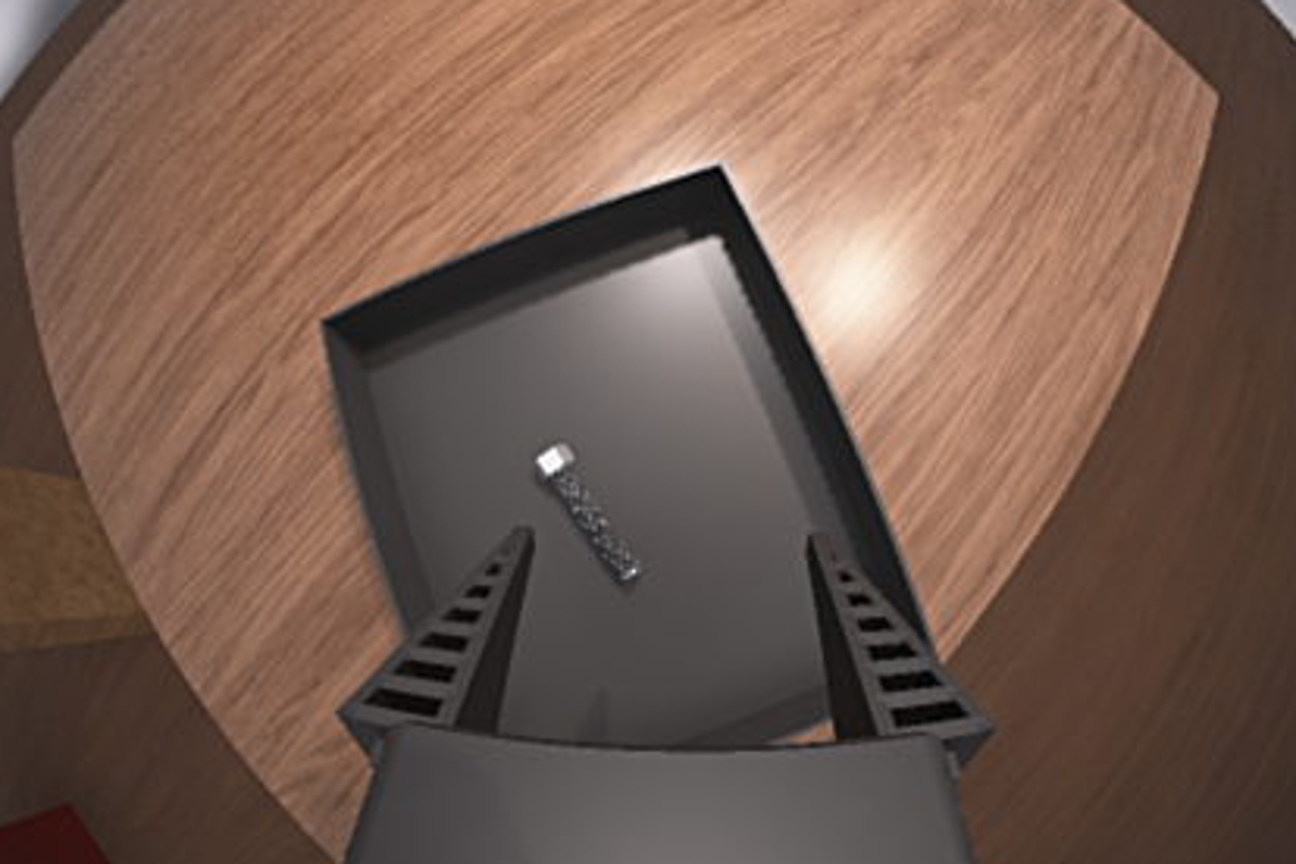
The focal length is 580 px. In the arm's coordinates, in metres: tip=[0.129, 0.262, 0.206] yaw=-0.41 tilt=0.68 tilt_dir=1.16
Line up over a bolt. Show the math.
Bolt: at (583, 505)
Going straight down, the gripper lands at: (670, 525)
Gap right in the image ≈ -0.039 m
Gap up in the image ≈ 0.008 m
Image right, in the arm's axes = (cos(yaw), sin(yaw)) = (cos(-0.41), sin(-0.41)) = (0.917, -0.399)
Image up, in the arm's axes = (-sin(yaw), cos(yaw)) = (0.399, 0.917)
Move = gap right · image right + gap up · image up = -0.039 · (0.917, -0.399) + 0.008 · (0.399, 0.917) = (-0.033, 0.023) m
New position = tip + move = (0.129, 0.262) + (-0.033, 0.023) = (0.096, 0.285) m
Distance to move = √((-0.033)² + 0.023²) = 0.040 m
Already lined up (within 0.02 m)? 0.040 ≥ 0.02, so no
